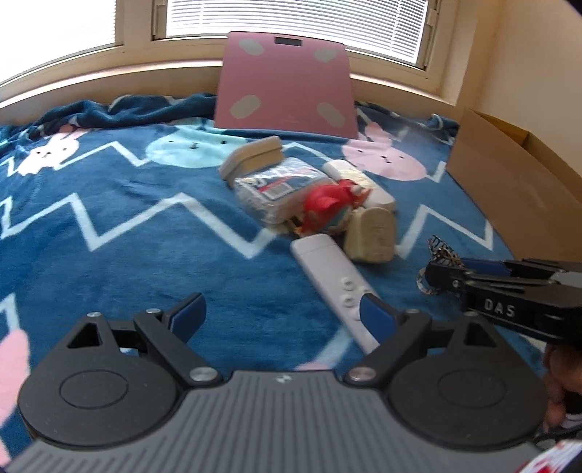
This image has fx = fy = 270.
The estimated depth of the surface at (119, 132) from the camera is 16 inches.
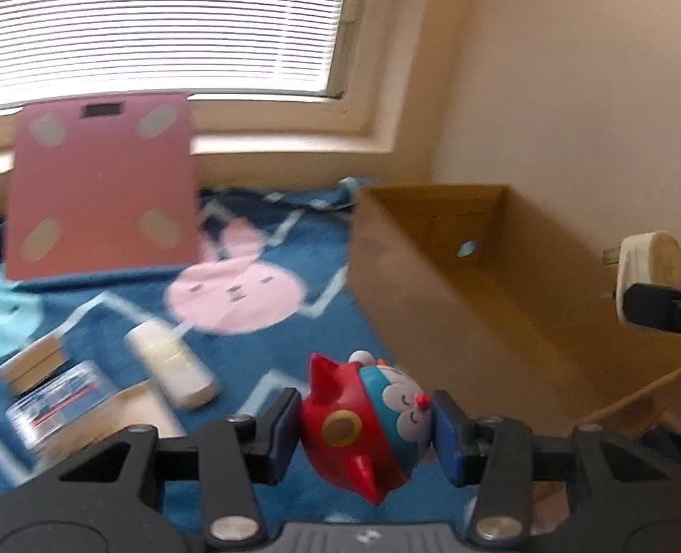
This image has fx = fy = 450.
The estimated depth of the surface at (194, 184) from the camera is 22 inches.
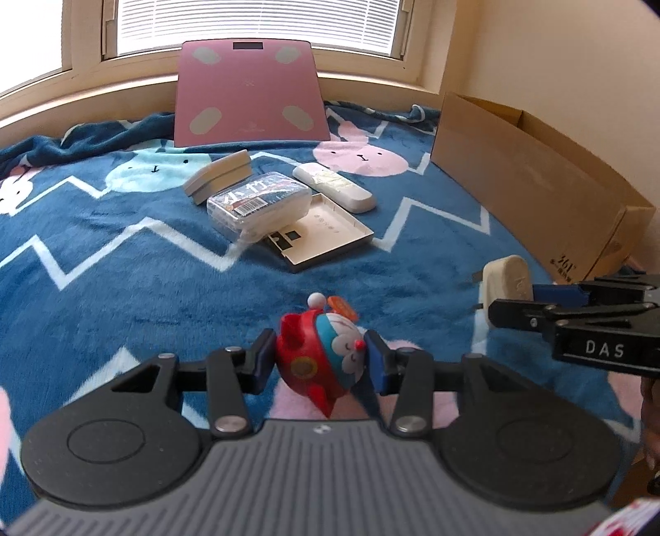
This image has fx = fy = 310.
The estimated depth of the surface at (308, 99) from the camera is 19 inches.
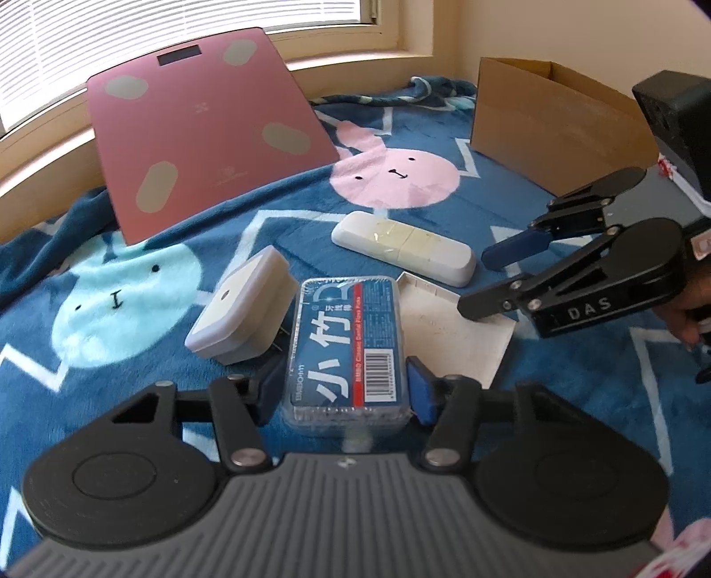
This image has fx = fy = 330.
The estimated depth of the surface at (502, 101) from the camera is 12 inches.
